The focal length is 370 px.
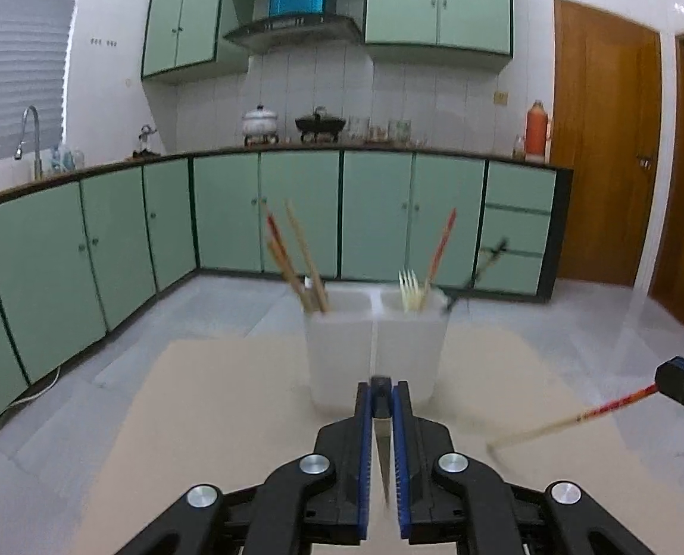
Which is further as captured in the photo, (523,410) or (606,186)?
(606,186)

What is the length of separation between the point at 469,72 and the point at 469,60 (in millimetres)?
217

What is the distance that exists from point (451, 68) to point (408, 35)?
0.526m

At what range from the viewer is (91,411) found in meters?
1.018

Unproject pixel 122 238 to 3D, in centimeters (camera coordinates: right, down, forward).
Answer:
(-105.4, -19.7, 152.5)

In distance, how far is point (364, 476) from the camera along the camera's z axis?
79 millimetres

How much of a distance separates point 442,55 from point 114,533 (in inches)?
88.41

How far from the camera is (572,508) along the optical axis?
5.3 cm

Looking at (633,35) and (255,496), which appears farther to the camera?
(633,35)

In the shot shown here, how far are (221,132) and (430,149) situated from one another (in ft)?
5.182

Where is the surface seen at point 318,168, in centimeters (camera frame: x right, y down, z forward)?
(-13.2, -57.3, 187.3)

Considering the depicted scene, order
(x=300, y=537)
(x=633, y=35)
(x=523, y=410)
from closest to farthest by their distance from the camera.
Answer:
(x=300, y=537) → (x=523, y=410) → (x=633, y=35)

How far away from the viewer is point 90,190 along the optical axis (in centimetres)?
126.8

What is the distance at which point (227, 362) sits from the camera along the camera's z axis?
0.480 m

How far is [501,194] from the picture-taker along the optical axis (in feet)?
5.565

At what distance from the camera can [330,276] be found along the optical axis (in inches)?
81.74

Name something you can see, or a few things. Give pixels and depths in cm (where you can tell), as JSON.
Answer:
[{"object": "black chopstick", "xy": [383, 459]}, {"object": "beige table", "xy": [191, 441], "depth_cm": 33.6}, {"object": "white twin-compartment holder", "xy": [375, 352], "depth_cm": 37.3}]

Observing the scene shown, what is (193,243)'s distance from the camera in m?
2.176
